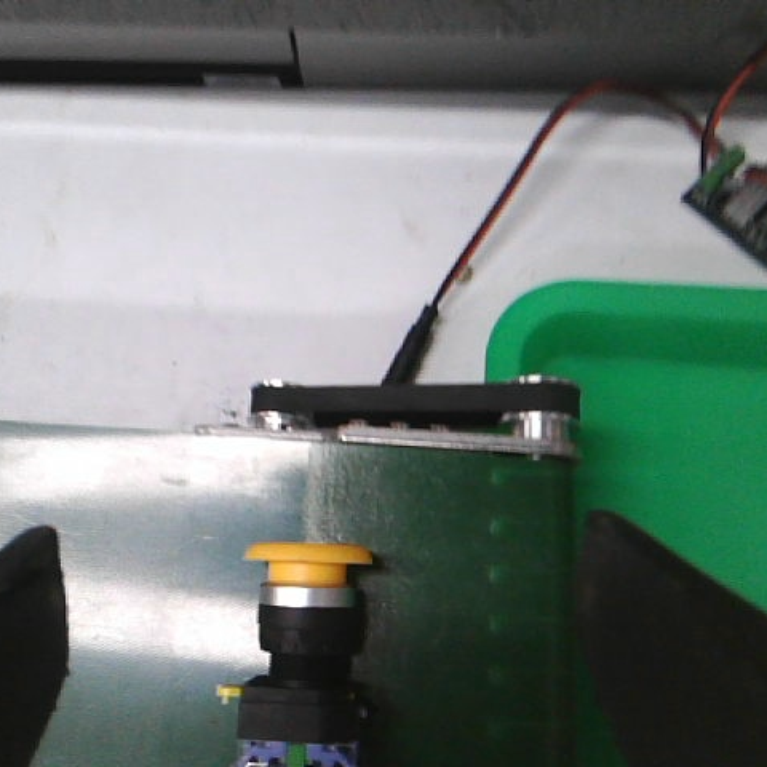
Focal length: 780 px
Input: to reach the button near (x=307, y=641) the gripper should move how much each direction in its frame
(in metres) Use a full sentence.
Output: To touch the button near (x=307, y=641), the robot must shift its gripper 0.01 metres left, 0.08 metres down and 0.09 metres forward.
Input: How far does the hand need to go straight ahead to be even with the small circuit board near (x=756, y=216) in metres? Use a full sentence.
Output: For the fingertips to be even with the small circuit board near (x=756, y=216), the arm must advance 0.24 metres.
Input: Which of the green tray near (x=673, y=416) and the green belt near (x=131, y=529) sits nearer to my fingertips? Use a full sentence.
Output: Among the green tray near (x=673, y=416) and the green belt near (x=131, y=529), the end effector's fingertips are closer to the green belt.
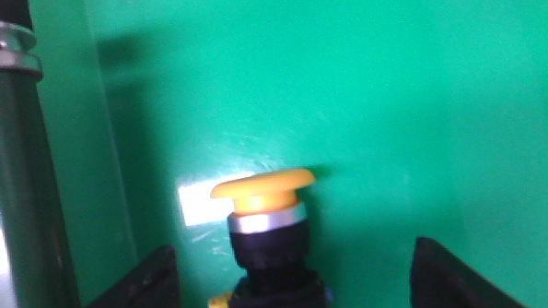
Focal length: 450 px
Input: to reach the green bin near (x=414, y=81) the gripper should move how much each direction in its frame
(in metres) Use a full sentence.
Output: To touch the green bin near (x=414, y=81), the robot must shift its gripper 0.05 metres right, 0.03 metres up and 0.09 metres forward.
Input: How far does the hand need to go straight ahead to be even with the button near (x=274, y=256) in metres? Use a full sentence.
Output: For the fingertips to be even with the button near (x=274, y=256), the arm must advance 0.03 metres.
